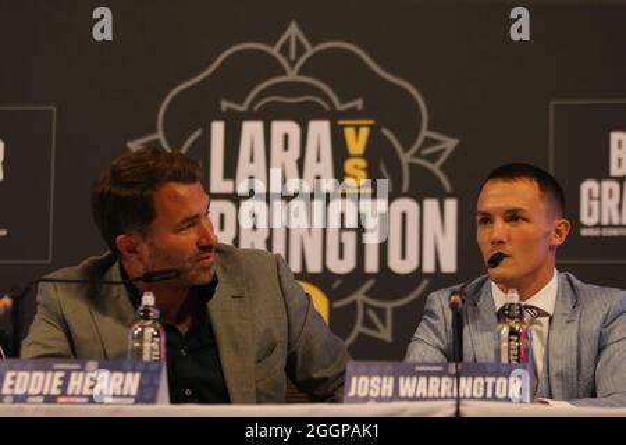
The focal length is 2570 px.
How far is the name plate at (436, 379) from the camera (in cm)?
527.6
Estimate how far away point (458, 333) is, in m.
5.705
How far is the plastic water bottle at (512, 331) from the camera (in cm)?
683.4
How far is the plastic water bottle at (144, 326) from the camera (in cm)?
649.2
